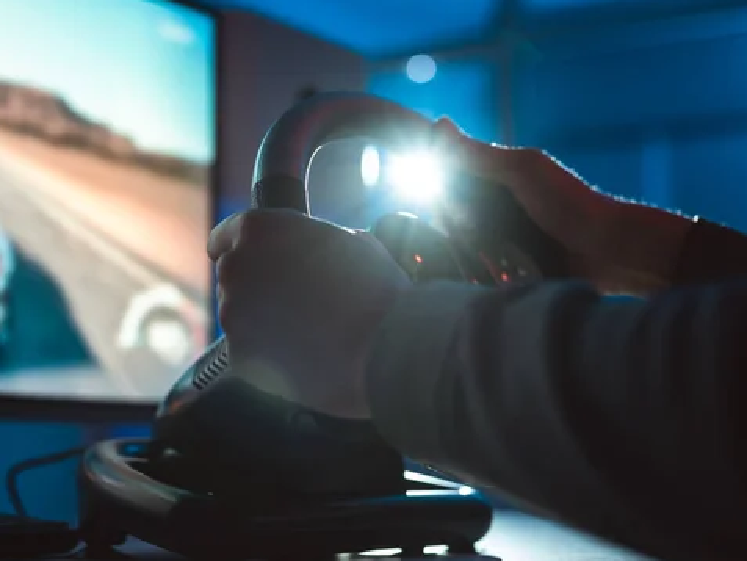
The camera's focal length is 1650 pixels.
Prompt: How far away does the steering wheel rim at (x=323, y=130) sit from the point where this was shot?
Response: Around 92 cm

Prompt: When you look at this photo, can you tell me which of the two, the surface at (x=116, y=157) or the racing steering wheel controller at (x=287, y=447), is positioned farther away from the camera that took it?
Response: The surface at (x=116, y=157)

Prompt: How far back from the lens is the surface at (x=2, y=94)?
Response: Around 125 cm

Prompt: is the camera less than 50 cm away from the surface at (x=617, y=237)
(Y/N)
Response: N

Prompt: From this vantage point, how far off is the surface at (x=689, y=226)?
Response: Around 102 cm

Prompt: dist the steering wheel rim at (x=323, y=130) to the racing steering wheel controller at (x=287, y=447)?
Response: Around 23 cm

